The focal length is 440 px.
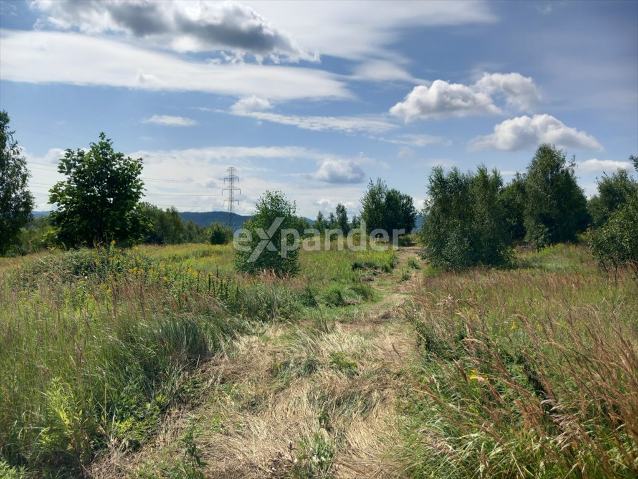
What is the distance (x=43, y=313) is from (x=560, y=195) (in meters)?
28.0

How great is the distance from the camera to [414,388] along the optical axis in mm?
3689

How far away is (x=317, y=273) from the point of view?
45.8 ft

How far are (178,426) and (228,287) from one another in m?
3.81

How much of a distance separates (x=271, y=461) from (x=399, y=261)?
695 inches

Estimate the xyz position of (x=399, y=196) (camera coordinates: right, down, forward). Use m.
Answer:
(7.26, -3.90, 39.41)

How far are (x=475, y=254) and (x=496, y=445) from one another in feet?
48.7

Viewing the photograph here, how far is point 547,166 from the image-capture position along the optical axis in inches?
1046

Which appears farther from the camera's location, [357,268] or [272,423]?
[357,268]

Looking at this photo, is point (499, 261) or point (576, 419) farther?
point (499, 261)

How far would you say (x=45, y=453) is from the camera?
361cm

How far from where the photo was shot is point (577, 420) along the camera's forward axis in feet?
8.66

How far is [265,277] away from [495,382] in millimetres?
6215

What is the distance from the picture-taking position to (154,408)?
166 inches

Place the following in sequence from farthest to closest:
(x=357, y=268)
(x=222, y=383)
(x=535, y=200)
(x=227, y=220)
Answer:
1. (x=227, y=220)
2. (x=535, y=200)
3. (x=357, y=268)
4. (x=222, y=383)

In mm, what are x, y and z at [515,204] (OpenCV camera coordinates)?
(14327, -2520, 31922)

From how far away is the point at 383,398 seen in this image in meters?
4.27

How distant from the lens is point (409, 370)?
15.0ft

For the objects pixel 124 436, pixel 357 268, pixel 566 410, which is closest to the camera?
pixel 566 410

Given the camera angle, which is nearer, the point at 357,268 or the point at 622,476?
the point at 622,476

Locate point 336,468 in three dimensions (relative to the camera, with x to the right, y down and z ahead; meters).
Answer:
(0.13, 1.72, 3.29)

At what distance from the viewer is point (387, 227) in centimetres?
3359

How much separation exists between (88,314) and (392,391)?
11.9 feet
